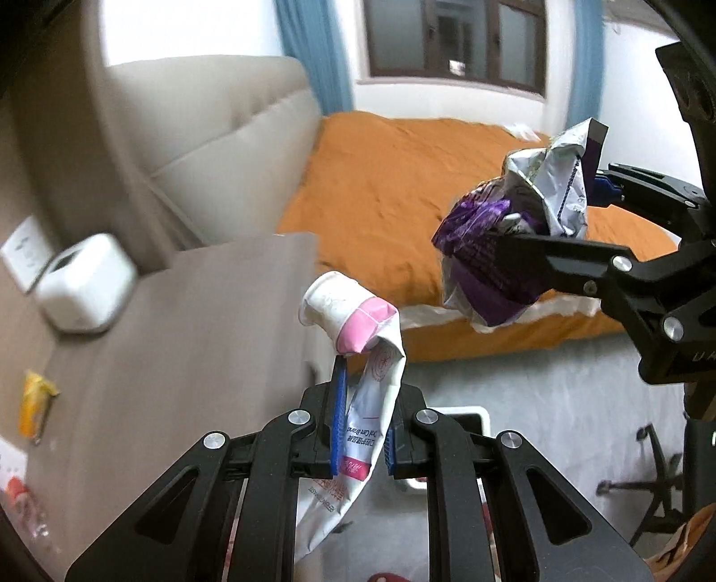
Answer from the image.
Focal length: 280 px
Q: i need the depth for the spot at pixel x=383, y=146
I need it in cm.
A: Around 121.8 centimetres
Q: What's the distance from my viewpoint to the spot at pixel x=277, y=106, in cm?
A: Around 83.7 centimetres
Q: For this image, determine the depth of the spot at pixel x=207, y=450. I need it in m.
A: Around 0.060 metres
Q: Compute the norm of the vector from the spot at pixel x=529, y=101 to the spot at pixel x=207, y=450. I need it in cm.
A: Around 273.6 centimetres
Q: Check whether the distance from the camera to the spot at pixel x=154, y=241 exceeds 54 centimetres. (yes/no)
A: No
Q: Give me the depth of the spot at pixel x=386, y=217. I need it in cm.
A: Around 79.6 centimetres
